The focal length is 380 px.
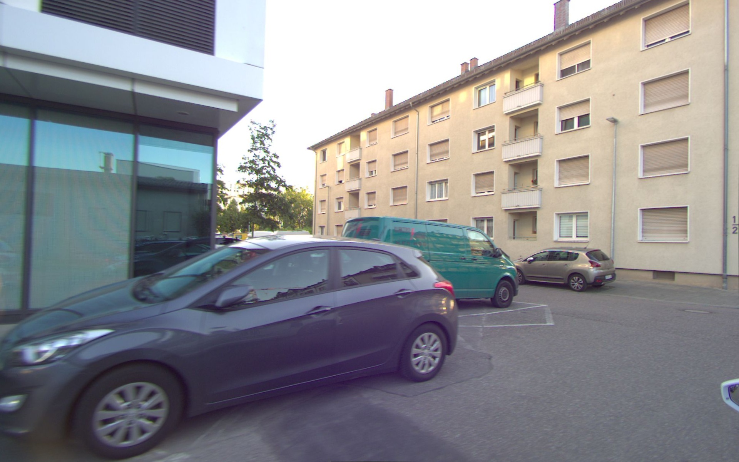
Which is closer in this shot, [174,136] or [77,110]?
[77,110]

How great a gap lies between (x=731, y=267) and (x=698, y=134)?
519 cm

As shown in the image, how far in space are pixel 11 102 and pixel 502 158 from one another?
21550 mm

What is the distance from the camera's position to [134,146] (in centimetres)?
637

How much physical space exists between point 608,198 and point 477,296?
12.7 metres

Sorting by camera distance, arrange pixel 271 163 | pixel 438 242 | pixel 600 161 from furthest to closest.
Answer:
pixel 271 163, pixel 600 161, pixel 438 242

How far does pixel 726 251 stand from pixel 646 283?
112 inches

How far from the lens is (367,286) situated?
12.2 ft

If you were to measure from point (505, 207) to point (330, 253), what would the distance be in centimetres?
2051

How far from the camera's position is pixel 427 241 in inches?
318

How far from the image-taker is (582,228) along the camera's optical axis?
760 inches

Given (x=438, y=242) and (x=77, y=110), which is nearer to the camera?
(x=77, y=110)

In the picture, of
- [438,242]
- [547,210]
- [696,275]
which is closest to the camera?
[438,242]

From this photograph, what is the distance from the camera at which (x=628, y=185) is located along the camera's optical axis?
17283 mm

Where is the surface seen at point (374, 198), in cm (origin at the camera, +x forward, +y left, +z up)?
(3372, -17, 306)

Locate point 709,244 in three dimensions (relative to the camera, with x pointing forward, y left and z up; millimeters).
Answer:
(14931, -13288, -397)

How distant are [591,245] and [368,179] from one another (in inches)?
799

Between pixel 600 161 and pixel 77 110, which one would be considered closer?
pixel 77 110

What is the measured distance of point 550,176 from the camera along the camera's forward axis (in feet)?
66.8

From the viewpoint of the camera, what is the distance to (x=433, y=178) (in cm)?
2764

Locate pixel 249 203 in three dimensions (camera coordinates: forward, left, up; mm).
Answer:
(23585, 7632, 1791)

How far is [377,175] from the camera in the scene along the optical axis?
33361 millimetres

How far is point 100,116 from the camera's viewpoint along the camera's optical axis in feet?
20.6
